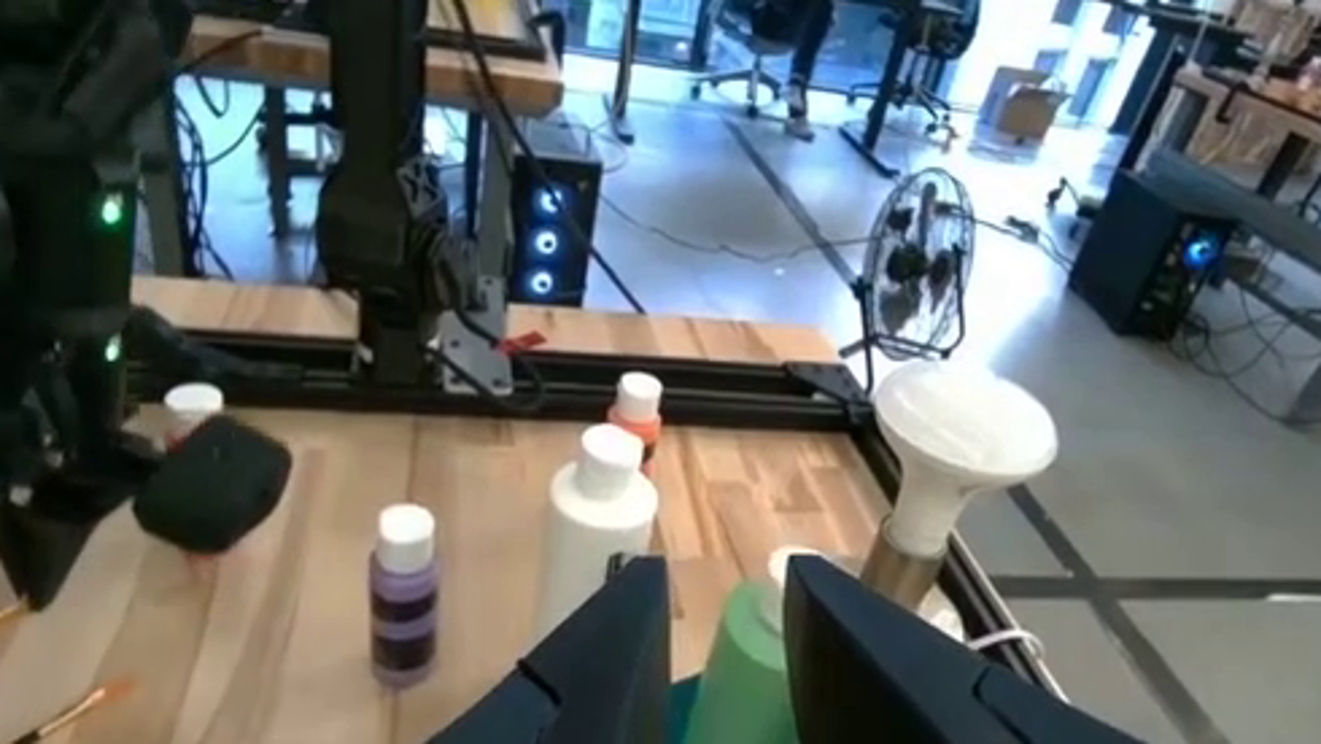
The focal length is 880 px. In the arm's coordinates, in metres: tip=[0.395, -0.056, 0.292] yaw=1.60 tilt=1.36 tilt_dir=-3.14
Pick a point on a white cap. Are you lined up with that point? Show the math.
White cap: at (405, 521)
Going straight down, the gripper lands: below the image
Offset right in the image: about -0.106 m
Offset up in the image: about 0.241 m
Image right, in the arm's axes = (cos(yaw), sin(yaw)) = (cos(1.60), sin(1.60)) = (-0.029, 1.000)
Image up, in the arm's axes = (-sin(yaw), cos(yaw)) = (-1.000, -0.029)
Move = offset right * image right + offset up * image up = -0.106 * (-0.029, 1.000) + 0.241 * (-1.000, -0.029) = (-0.238, -0.113) m
Goal = tip + move = (0.395, -0.056) + (-0.238, -0.113) = (0.157, -0.169) m
Distance to move = sqrt((-0.238)^2 + (-0.113)^2) = 0.263 m
Lined up (within 0.02 m)? 0.263 >= 0.02, so no
